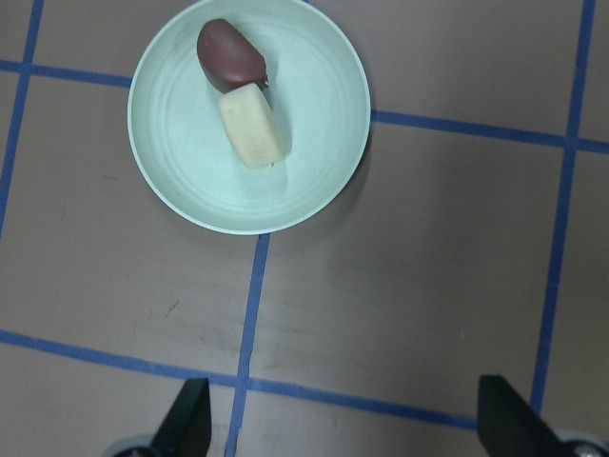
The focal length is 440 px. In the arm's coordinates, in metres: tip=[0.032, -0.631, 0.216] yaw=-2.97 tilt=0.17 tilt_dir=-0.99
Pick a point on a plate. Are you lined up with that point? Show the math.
Plate: at (318, 94)
Going straight down, the gripper lands at: (339, 309)
Error right in the image: about -0.016 m
Error up in the image: about 0.183 m
Image right, in the arm's axes = (cos(yaw), sin(yaw)) = (cos(-2.97), sin(-2.97)) = (-0.985, -0.171)
Image up, in the arm's axes = (-sin(yaw), cos(yaw)) = (0.171, -0.985)
Move = error right * image right + error up * image up = -0.016 * (-0.985, -0.171) + 0.183 * (0.171, -0.985) = (0.047, -0.178) m
Goal = tip + move = (0.032, -0.631) + (0.047, -0.178) = (0.079, -0.809) m
Distance to move = sqrt(0.047^2 + (-0.178)^2) = 0.184 m
Lined up (within 0.02 m)? 0.184 >= 0.02, so no
